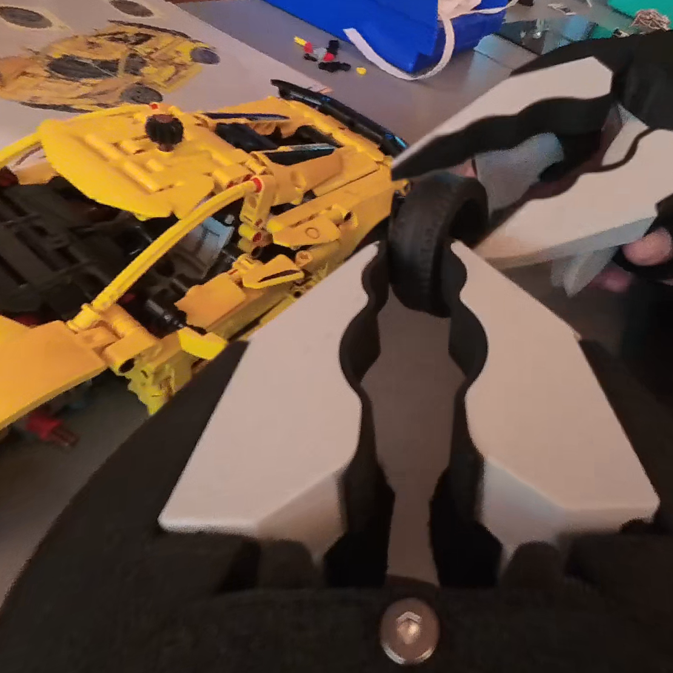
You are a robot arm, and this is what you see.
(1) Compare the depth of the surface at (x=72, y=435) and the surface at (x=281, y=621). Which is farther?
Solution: the surface at (x=72, y=435)
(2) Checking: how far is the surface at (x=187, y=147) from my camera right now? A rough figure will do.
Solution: 20 cm
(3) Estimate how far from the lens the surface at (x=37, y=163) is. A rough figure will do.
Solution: 22 cm
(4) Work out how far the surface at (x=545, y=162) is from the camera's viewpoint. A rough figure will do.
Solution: 20 cm
